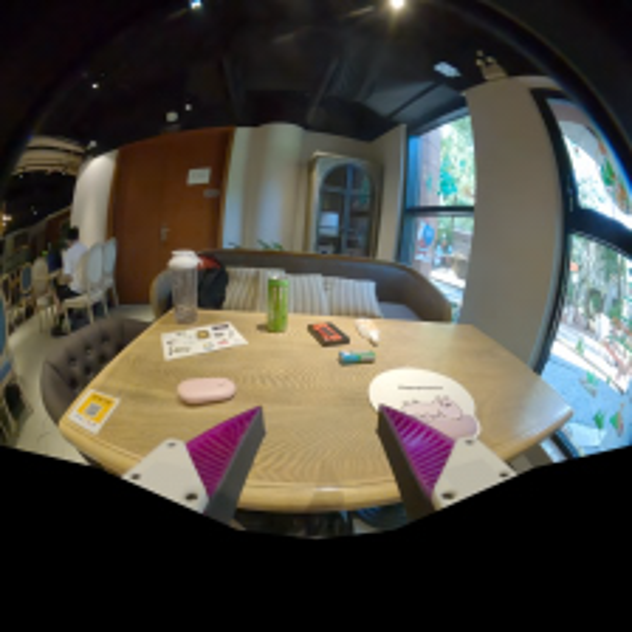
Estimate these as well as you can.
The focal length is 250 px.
From where the picture was taken, the sofa at [311, 286] is about 1.5 m away.
Taking depth into account, the dark red box at [328, 334] and the pink mouse at [207, 390] are 0.4 m apart.
Straight-line distance, the green bottle at [277, 300] to point [359, 277]: 1.2 m.
The camera sees the dark red box at [328, 334] at a depth of 0.7 m.
From the lens, the round wooden table at [297, 424] is about 0.4 m away.
Measured point to point, the printed sheet at [204, 342] and the sofa at [311, 286] are 1.0 m apart.
The estimated depth of the printed sheet at [204, 342] from the camera is 0.6 m.
Checking the green bottle at [277, 300] against point [153, 150], the one with less depth is the green bottle at [277, 300].
